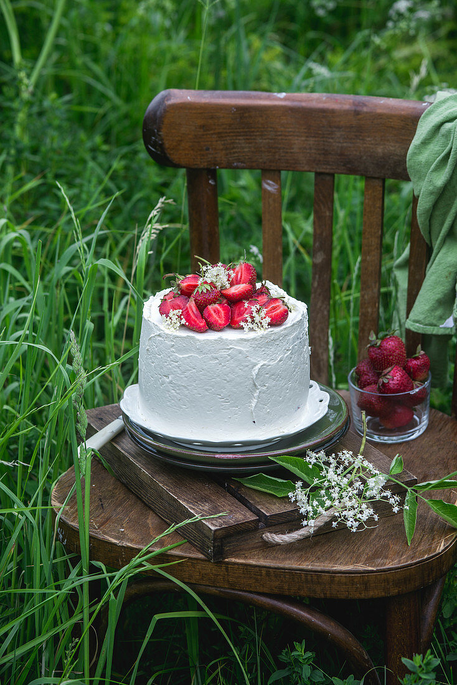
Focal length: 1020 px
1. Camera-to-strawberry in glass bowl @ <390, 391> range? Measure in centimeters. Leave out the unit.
116.4
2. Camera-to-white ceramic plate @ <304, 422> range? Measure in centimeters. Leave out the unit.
107.3
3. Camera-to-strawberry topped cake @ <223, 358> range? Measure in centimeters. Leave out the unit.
101.3
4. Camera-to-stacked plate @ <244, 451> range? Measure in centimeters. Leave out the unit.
102.8
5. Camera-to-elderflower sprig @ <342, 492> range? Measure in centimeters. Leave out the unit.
99.5
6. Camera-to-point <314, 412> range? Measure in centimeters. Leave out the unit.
109.5
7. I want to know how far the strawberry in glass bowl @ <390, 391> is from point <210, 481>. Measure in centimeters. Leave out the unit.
24.8
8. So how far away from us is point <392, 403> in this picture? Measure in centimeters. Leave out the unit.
117.5
